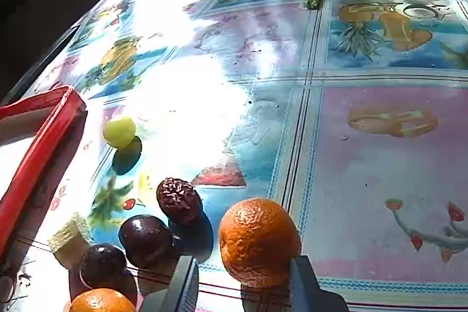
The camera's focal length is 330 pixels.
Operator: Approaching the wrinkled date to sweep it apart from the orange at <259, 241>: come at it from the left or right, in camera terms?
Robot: right
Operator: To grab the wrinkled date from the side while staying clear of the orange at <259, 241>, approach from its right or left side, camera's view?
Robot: left
